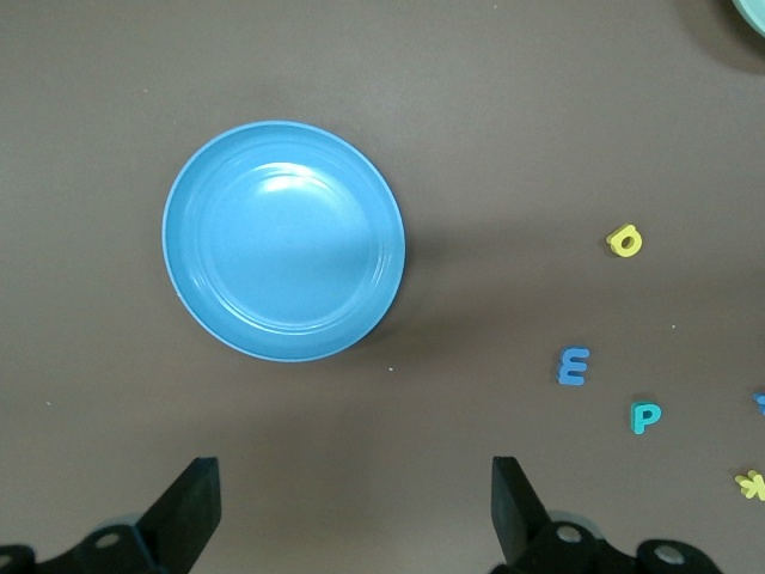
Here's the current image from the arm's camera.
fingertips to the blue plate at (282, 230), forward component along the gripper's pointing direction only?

Around 0.236 m forward.

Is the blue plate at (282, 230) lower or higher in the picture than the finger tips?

In the picture, the blue plate at (282, 230) appears higher than the finger tips.

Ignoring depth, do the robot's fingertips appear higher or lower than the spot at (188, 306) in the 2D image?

The robot's fingertips are lower in the 2D image.

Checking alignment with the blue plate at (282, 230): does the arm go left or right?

It's left for the blue plate at (282, 230).

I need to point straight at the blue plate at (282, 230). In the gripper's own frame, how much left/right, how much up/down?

You'd move 0.077 m left and 0.094 m up.

